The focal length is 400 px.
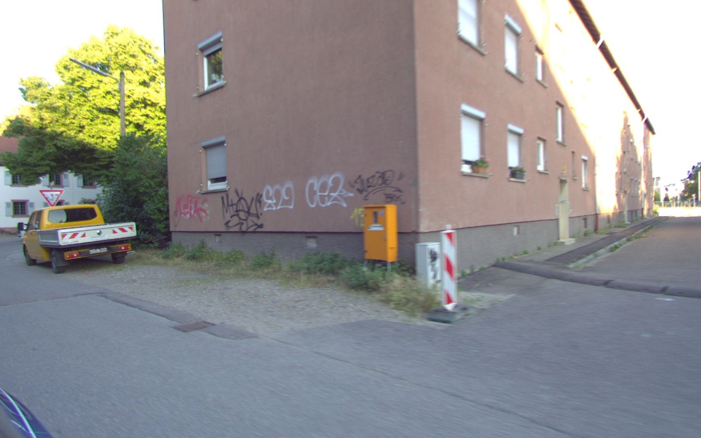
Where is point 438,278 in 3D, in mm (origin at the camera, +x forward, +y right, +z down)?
(6681, 1442, 947)

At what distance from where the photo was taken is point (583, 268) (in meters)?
9.61

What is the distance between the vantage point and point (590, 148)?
18.9 metres

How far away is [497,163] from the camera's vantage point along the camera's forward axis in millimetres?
9779

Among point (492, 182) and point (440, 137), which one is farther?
point (492, 182)

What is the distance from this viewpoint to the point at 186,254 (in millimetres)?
11814

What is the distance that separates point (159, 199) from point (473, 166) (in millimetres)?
10018

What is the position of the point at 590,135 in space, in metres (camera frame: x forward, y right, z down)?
(19.04, 11.22, -3.80)

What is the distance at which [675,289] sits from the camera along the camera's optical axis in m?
6.62

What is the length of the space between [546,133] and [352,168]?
851cm

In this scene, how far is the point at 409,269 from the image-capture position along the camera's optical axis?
7.17 metres

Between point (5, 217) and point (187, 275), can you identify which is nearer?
point (187, 275)

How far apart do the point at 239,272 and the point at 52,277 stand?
5.78 metres

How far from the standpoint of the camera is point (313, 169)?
28.0 feet

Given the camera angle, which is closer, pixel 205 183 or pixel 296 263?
pixel 296 263

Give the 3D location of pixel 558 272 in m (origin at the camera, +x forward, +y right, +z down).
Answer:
(8.42, 4.28, 1.07)

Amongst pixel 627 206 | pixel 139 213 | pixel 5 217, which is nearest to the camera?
pixel 139 213

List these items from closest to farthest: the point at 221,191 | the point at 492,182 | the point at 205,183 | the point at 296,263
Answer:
the point at 296,263
the point at 492,182
the point at 221,191
the point at 205,183

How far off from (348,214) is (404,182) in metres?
1.43

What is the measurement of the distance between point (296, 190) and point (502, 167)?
201 inches

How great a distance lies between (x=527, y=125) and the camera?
11.6m

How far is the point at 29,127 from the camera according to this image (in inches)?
1118

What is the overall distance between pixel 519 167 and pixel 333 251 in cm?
574
